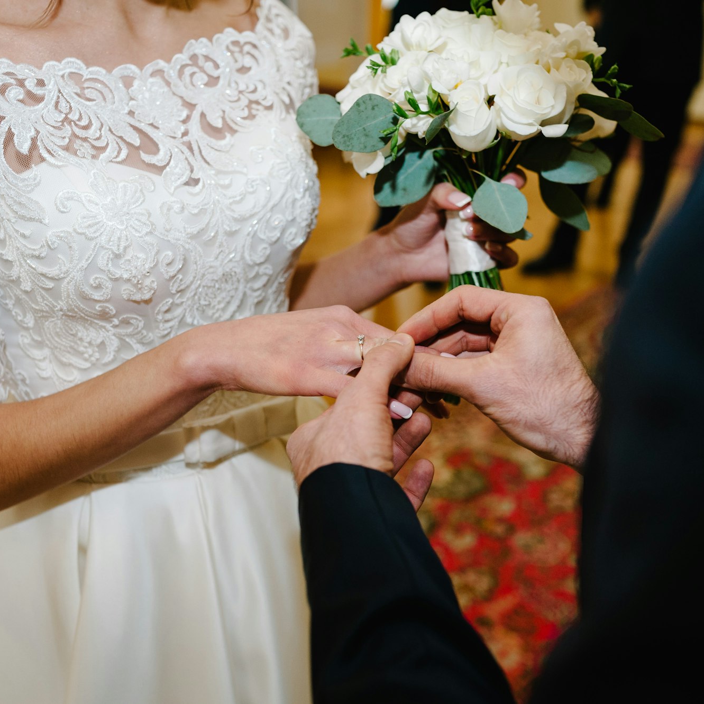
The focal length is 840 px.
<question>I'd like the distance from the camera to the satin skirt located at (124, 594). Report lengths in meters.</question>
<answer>0.788 m.</answer>
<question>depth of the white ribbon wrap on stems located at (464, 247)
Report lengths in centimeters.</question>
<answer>84.7 cm.</answer>
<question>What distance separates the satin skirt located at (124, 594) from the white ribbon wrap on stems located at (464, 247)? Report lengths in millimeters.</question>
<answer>470 mm.</answer>
